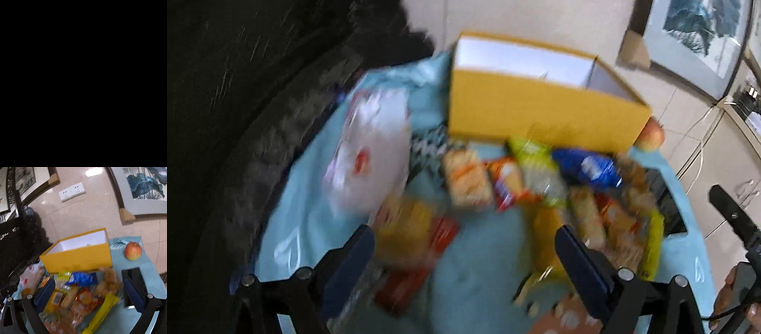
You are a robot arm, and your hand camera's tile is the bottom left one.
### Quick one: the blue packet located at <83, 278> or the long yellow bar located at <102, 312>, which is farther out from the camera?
blue packet

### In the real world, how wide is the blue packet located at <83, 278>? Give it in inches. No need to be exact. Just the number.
2

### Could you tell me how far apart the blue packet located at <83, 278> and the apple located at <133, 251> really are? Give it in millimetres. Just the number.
214

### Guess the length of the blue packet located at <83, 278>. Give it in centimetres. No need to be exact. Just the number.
10

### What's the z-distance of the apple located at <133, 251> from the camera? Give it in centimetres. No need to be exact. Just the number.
29

